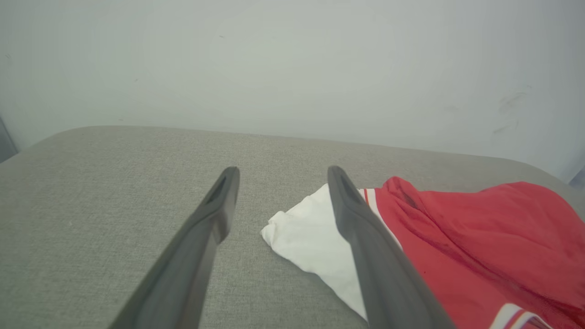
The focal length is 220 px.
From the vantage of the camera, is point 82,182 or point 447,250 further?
point 82,182

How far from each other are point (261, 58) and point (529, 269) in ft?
1.866

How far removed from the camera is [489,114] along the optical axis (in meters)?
0.660

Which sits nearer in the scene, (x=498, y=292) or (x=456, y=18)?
(x=498, y=292)

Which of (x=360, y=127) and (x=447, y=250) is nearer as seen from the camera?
(x=447, y=250)

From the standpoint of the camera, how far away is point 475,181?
0.393 m

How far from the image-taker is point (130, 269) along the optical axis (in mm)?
187

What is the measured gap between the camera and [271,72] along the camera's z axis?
0.558 meters

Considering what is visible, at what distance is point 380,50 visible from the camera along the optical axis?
1.805 ft

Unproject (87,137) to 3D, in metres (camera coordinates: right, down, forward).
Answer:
(-0.352, -0.034, 0.378)

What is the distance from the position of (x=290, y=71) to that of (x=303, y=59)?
0.134 ft

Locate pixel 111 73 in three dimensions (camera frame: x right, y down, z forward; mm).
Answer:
(-436, -204, 531)

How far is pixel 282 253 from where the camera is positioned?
0.699 ft

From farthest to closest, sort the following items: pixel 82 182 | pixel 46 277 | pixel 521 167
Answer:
1. pixel 521 167
2. pixel 82 182
3. pixel 46 277

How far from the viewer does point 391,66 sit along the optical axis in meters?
0.573

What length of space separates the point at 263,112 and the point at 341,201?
1.805 feet

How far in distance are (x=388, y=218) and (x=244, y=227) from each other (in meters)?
0.162

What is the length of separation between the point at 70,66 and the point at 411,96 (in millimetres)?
871

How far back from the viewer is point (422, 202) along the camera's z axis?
26.4cm

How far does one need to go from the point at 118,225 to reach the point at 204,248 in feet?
0.725

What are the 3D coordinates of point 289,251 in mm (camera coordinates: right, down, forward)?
(-1, 89, 213)

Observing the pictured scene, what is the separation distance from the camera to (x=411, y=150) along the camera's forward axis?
0.488m

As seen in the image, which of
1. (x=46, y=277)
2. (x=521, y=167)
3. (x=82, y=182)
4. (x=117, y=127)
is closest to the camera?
(x=46, y=277)
